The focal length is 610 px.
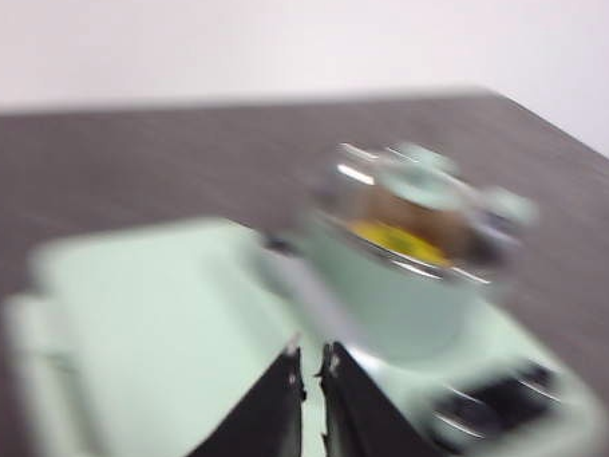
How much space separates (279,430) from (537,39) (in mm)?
1159

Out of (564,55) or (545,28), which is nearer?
(545,28)

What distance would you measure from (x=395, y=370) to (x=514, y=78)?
2.802ft

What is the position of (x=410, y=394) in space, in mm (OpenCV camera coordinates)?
(74, 116, 424)

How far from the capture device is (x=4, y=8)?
2.137ft

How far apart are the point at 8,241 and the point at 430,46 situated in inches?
28.07

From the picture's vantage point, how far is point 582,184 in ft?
2.88

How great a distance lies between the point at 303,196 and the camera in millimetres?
701

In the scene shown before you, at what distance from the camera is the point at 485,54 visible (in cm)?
105.6

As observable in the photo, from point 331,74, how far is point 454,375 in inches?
23.22

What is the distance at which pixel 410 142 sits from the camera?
876 mm

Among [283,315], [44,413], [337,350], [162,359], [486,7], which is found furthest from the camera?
[486,7]

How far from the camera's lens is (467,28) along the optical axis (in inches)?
39.43

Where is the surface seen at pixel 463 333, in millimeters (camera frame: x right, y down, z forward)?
(118, 78, 452)

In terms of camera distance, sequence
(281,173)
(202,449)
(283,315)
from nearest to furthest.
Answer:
(202,449) → (283,315) → (281,173)

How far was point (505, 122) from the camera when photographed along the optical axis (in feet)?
3.31

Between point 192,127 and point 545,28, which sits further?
point 545,28

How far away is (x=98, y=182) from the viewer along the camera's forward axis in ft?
2.11

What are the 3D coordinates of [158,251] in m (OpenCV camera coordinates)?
(-0.106, 0.016, 0.443)

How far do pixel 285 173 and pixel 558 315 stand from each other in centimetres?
34.2

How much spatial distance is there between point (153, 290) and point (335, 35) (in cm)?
59.1

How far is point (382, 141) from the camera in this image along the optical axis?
0.86m

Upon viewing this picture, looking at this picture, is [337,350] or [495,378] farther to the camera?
[495,378]
